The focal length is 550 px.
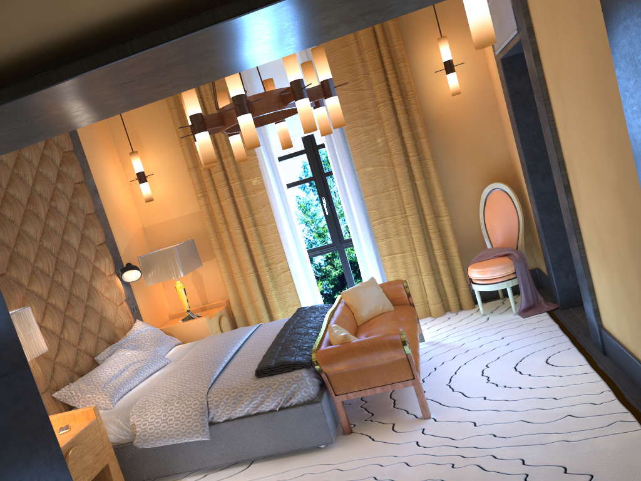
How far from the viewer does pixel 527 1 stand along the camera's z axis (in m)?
3.41

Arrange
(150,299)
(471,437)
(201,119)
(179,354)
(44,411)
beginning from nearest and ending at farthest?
1. (44,411)
2. (471,437)
3. (201,119)
4. (179,354)
5. (150,299)

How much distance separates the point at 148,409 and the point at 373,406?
5.06ft

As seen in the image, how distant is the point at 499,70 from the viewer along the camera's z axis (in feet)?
15.1

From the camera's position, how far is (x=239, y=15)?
1380mm

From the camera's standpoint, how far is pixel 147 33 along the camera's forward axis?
5.16ft

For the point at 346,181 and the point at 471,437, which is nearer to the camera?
the point at 471,437

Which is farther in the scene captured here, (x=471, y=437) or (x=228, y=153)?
(x=228, y=153)

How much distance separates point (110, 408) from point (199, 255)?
2401mm

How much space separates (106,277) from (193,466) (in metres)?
2.13

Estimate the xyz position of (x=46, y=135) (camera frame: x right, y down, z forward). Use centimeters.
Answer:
(-102, -43, 207)

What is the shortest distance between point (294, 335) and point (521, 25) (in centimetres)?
259

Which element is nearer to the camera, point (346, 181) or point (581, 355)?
point (581, 355)

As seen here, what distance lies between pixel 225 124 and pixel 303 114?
560 millimetres

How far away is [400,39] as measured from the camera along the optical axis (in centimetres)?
517

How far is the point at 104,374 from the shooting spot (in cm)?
425

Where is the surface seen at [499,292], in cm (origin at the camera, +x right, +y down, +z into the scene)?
(176, 39, 544)

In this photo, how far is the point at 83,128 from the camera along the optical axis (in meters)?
5.48

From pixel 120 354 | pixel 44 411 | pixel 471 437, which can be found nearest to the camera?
pixel 44 411

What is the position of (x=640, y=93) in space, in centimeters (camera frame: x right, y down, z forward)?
(95, -47, 165)

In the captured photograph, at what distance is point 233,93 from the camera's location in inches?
128

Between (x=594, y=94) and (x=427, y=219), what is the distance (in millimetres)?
2755

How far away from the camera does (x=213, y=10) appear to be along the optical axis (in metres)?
1.38
